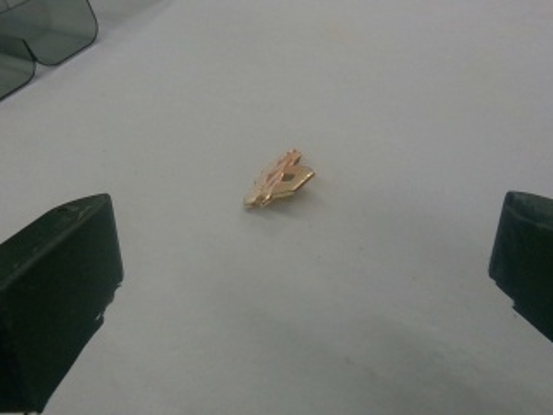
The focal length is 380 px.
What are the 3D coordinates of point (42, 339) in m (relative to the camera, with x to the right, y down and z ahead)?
(-0.039, 0.022, 0.062)

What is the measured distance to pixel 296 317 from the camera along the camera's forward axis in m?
0.134

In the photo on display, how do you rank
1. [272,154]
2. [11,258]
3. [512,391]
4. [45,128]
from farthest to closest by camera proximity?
[45,128] > [272,154] > [512,391] > [11,258]

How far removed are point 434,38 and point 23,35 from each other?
0.280 m

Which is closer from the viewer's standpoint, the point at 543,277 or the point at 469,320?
the point at 543,277

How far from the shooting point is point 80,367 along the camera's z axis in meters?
0.130

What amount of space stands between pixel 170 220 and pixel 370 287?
0.298 feet

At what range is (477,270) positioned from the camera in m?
0.138

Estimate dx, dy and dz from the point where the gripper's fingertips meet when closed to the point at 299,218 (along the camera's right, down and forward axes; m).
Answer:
(0.001, -0.002, 0.050)

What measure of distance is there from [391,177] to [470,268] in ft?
0.175

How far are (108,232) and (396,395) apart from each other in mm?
95

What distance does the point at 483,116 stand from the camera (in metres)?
0.192

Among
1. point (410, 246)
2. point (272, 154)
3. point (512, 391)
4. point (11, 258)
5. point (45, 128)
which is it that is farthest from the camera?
point (45, 128)

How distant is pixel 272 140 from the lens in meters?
0.198

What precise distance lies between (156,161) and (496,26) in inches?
9.41

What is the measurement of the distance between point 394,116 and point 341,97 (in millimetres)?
34

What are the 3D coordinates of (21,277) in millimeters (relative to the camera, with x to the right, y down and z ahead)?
(-40, 11, 59)

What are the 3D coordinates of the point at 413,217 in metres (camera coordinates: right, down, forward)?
(0.057, 0.004, 0.156)

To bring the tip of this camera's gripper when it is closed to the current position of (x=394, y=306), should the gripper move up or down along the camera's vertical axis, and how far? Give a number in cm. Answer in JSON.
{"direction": "down", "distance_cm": 2.9}

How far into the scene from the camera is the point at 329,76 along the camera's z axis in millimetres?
232

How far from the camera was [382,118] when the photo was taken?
0.200 m

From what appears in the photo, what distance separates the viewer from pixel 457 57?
231 mm

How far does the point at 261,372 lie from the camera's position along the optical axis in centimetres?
12.2

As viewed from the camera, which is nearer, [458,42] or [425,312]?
[425,312]

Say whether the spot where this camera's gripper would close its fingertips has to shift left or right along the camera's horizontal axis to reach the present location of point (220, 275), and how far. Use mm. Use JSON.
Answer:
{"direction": "left", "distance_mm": 31}

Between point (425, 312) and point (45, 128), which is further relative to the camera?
point (45, 128)

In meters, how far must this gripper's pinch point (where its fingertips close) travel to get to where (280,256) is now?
0.041
